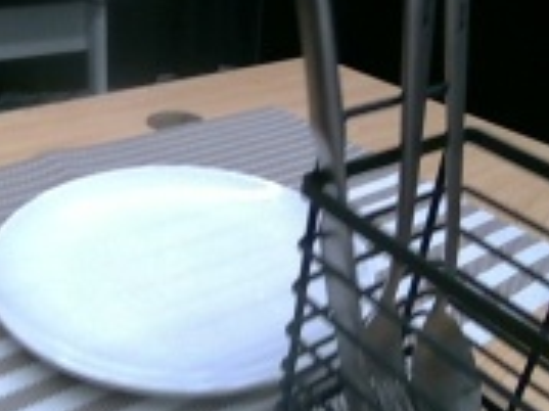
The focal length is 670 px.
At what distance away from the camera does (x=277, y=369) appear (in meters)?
0.29

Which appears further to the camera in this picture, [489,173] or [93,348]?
[489,173]

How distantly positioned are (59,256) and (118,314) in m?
0.06

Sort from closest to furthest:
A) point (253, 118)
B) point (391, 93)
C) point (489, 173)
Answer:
point (489, 173) → point (253, 118) → point (391, 93)

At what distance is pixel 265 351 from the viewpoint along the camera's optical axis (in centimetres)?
31.1

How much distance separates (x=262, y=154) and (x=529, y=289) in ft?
0.70

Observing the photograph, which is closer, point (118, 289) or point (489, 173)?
point (118, 289)

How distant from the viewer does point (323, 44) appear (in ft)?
0.59

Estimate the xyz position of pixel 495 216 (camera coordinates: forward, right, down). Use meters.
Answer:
(0.467, 0.147, 0.007)

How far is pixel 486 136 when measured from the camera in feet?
0.78

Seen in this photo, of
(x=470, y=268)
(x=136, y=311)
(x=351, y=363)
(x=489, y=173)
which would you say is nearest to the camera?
(x=351, y=363)

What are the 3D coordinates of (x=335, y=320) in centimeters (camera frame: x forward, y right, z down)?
(20.2, 1.8, 3.4)

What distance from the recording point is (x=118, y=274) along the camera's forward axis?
35.1 cm

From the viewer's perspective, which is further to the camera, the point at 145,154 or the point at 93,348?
the point at 145,154

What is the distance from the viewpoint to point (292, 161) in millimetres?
510

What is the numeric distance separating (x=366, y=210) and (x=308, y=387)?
0.670ft

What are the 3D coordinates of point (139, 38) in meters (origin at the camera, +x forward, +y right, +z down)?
(2.359, -0.491, -0.605)

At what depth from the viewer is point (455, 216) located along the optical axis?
0.783ft

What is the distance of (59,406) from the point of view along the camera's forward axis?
0.27 m

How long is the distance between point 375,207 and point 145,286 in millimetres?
181

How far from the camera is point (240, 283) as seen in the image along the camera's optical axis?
1.177 ft

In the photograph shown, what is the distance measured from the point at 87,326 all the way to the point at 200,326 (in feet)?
0.18

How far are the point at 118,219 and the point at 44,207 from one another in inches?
1.74
